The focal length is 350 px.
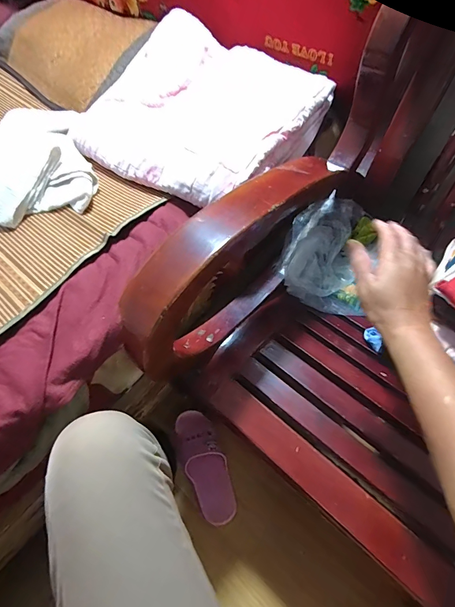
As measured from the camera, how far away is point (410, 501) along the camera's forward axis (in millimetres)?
454

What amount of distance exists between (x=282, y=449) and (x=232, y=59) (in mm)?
750

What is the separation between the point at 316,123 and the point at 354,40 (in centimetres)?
14.6

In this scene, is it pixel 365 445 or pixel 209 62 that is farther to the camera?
pixel 209 62

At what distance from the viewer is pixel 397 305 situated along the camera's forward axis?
1.293ft

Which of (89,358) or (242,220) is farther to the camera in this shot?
(89,358)

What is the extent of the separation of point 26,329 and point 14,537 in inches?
13.44

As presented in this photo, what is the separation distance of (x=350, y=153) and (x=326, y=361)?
0.368 meters

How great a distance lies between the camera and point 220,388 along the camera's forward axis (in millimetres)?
576

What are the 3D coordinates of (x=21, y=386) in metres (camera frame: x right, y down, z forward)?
(-0.272, 0.110, 0.459)

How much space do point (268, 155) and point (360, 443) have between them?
0.475m

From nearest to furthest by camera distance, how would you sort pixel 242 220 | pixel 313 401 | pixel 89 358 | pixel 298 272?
1. pixel 242 220
2. pixel 89 358
3. pixel 313 401
4. pixel 298 272

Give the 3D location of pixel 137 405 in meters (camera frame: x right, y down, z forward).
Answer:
(-0.167, 0.190, 0.647)

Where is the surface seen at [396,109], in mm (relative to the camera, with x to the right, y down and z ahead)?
(301, -346, 629)

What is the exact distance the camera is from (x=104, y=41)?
86.2 cm

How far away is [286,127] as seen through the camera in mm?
600

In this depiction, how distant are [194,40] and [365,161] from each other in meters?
0.439

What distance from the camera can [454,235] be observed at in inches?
25.26

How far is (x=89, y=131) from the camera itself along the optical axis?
717 mm

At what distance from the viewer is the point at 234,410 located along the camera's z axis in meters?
0.558

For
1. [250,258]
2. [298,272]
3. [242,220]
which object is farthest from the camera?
[250,258]

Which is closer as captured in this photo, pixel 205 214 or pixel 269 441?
pixel 205 214

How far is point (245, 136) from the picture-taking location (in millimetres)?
593
